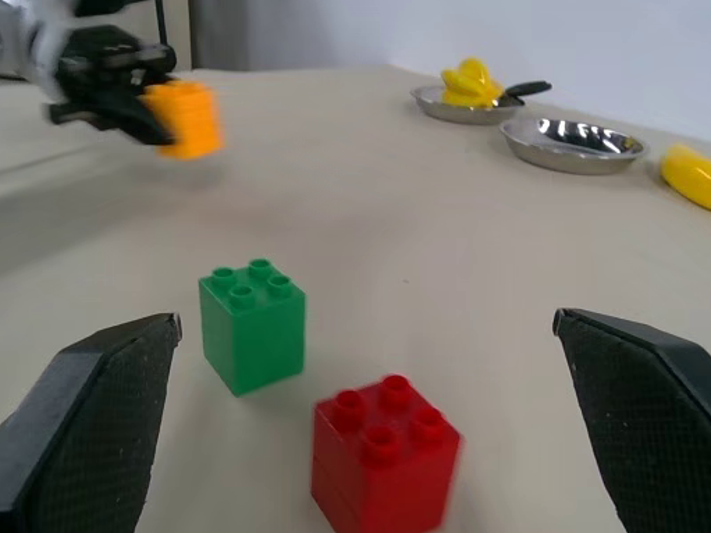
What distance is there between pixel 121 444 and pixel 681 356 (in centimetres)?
7.7

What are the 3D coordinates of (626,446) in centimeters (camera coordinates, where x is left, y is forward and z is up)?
(-4.0, 8.0, -2.6)

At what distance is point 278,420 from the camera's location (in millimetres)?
208

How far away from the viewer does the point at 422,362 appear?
0.246 meters

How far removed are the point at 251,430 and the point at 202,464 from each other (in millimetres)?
23

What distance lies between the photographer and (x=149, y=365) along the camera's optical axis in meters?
0.084

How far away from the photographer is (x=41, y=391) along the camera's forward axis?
66mm

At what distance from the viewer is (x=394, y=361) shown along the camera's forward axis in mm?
246

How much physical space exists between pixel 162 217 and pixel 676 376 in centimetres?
34.0

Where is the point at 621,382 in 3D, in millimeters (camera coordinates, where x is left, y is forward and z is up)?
(-40, 82, -17)

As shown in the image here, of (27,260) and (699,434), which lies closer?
(699,434)

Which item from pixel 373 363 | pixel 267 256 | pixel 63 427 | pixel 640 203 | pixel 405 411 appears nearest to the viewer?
pixel 63 427

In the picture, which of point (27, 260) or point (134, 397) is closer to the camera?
point (134, 397)

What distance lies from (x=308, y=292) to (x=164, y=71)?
21.6cm

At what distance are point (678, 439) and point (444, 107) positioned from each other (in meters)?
0.634

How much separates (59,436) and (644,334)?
0.080m

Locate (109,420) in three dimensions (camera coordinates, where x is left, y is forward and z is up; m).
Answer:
(0.032, 0.070, -0.020)

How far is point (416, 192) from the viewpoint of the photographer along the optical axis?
1.454 feet

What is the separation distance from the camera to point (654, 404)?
0.074 m

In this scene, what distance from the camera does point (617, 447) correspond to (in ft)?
0.271

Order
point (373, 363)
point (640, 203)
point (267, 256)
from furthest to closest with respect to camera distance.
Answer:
point (640, 203)
point (267, 256)
point (373, 363)

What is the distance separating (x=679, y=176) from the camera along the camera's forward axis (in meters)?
0.481

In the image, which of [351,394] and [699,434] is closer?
[699,434]
